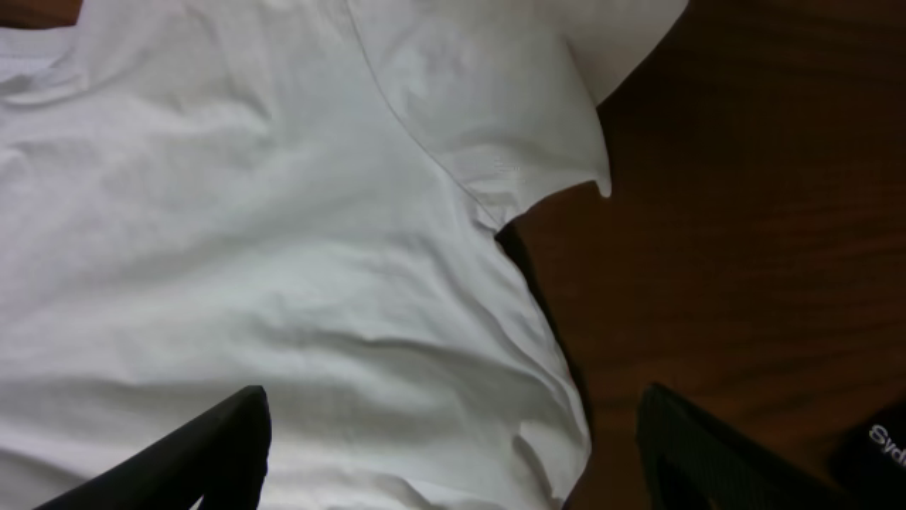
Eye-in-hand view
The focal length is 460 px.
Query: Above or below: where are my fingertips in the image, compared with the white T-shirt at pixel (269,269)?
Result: below
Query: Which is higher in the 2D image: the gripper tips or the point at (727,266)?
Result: the point at (727,266)
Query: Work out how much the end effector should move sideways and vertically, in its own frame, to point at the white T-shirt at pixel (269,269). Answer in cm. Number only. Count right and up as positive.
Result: [-10.6, -5.0]
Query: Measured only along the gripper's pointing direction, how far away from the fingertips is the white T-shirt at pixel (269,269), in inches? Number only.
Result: 6.6
